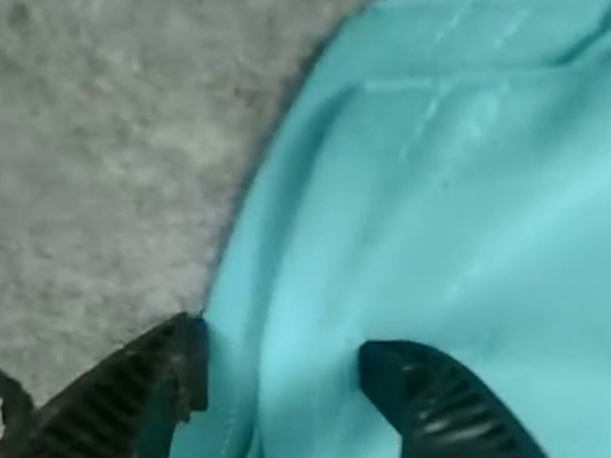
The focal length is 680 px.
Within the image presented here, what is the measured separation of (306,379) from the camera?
116mm

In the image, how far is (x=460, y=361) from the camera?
0.374ft

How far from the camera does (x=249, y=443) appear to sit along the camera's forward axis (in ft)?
0.410

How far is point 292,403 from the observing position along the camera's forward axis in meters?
0.118

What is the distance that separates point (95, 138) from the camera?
0.096m

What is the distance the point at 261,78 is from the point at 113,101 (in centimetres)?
2.1

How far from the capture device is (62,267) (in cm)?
10.7

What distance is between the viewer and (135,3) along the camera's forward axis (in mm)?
87

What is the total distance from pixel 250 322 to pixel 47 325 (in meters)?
0.035

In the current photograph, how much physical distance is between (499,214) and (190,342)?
0.168ft

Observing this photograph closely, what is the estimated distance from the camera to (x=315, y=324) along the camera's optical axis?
0.111 m

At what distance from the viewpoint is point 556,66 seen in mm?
92

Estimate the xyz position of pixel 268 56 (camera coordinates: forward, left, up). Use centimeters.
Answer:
(9.0, 0.5, 2.3)

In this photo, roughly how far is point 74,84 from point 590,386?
9.2 centimetres

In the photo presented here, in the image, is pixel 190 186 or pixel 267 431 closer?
pixel 190 186

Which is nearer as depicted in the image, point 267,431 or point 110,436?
point 110,436

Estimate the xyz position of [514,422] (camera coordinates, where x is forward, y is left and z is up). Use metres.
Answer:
(0.096, -0.028, -0.026)

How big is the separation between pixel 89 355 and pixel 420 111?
0.226 feet

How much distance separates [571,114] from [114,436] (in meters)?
0.076

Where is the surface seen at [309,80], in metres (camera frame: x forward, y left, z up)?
(0.092, 0.000, 0.020)
